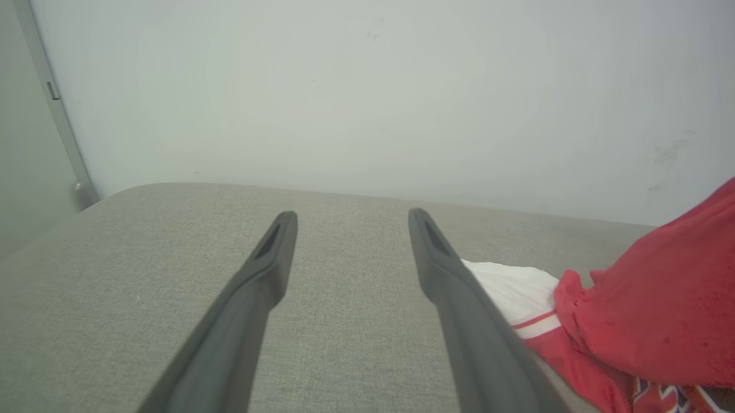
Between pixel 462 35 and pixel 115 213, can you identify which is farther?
pixel 462 35

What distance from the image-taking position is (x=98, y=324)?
0.22 m

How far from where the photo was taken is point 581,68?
0.55 meters

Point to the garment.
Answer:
(660, 310)

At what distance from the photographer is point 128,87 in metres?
0.57

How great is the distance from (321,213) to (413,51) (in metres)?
0.37

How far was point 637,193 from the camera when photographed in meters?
0.68

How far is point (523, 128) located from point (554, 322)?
486 millimetres

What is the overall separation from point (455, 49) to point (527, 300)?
47.1cm

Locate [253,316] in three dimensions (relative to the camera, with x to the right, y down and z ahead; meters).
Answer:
(-0.027, 0.028, 0.067)

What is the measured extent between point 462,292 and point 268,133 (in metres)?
0.62

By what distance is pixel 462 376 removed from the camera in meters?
0.06

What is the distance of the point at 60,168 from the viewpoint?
1.958 ft

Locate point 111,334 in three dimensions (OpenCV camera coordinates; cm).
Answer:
(-20.6, 11.1, 21.8)

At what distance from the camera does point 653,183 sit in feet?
2.17

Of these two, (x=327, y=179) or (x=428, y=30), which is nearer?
(x=428, y=30)

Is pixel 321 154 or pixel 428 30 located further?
pixel 321 154

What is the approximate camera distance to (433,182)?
0.66 m
